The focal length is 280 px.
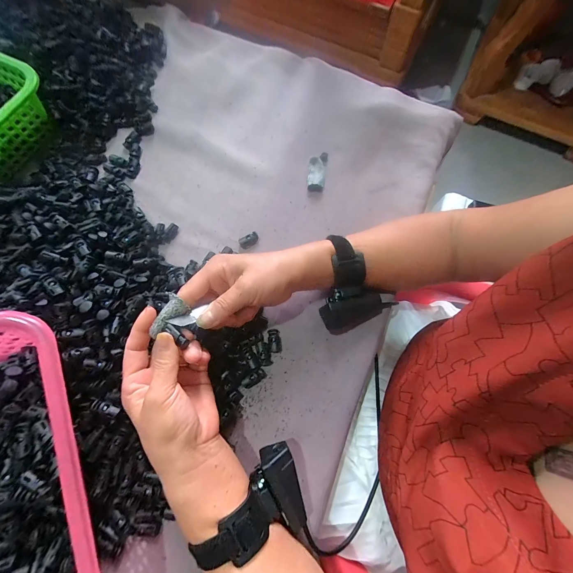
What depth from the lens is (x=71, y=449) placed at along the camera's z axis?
0.225 metres

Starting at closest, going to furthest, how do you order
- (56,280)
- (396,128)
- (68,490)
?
1. (68,490)
2. (56,280)
3. (396,128)

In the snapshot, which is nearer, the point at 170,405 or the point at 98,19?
the point at 170,405

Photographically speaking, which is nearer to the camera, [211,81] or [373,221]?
[373,221]

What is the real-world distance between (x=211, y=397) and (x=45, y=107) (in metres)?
0.494

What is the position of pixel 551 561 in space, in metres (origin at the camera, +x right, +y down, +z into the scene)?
(0.148, 0.153, 0.156)

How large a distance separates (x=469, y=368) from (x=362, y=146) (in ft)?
1.197

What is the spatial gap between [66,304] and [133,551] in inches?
10.27

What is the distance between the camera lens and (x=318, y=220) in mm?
404

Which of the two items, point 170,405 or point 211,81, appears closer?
point 170,405

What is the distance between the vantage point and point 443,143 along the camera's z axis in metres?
0.453

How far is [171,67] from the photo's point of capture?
48.6 cm

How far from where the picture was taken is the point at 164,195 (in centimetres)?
41.3

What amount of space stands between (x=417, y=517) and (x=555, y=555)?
0.265ft

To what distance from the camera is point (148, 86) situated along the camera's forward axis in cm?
44.7

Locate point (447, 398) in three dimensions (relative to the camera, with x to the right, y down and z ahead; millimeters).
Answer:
(127, 88, 219)

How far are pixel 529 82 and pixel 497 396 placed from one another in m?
1.482

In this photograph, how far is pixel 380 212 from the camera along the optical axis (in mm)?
408

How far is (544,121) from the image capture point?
3.629ft

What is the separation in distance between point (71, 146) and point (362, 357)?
0.509 metres

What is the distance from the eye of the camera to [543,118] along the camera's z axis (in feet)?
3.596

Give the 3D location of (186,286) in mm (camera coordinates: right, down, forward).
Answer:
(-98, 0, 274)

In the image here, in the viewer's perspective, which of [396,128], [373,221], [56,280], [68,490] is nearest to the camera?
[68,490]
